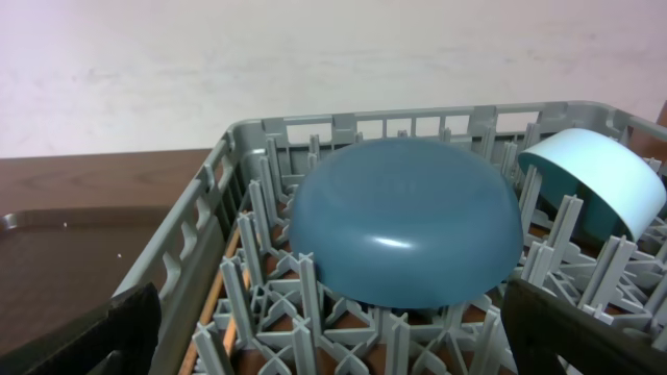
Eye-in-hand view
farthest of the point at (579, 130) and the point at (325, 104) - The point at (325, 104)
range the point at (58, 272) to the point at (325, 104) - 42.2 centimeters
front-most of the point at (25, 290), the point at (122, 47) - The point at (25, 290)
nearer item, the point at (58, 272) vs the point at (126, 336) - The point at (126, 336)
